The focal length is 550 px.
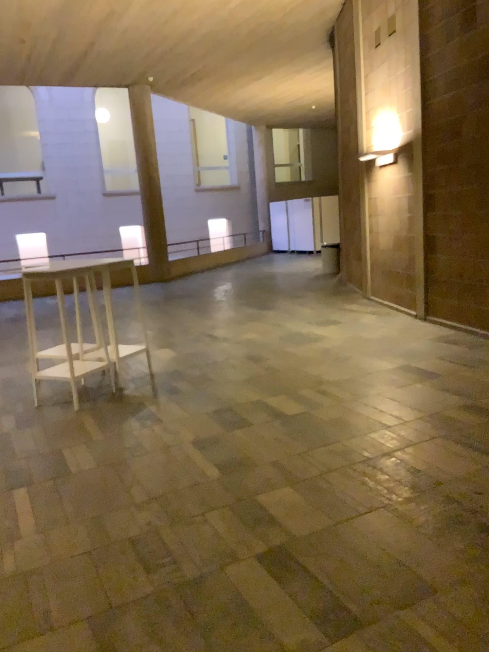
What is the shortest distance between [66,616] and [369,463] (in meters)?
1.80

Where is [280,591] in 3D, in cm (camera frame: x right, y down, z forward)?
(15, 108, 216)

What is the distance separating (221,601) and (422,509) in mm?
1111

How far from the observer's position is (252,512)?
2752 mm

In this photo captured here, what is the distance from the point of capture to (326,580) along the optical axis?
2.20 meters

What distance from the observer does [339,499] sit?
2.82 metres

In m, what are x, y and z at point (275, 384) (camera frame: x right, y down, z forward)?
(0.28, 0.57, 4.75)

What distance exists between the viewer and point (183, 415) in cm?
420

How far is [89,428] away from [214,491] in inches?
57.7

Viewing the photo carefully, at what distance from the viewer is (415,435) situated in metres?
3.50

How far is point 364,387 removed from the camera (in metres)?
4.50

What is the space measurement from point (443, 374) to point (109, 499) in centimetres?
300

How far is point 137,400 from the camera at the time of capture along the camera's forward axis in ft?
15.1

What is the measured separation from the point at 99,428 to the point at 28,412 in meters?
0.82

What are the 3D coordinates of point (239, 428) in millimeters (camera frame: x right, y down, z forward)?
(-28, 773, 3869)

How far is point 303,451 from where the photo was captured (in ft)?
11.2

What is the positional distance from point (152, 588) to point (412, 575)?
1.06 m

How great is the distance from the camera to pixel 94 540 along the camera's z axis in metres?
2.62
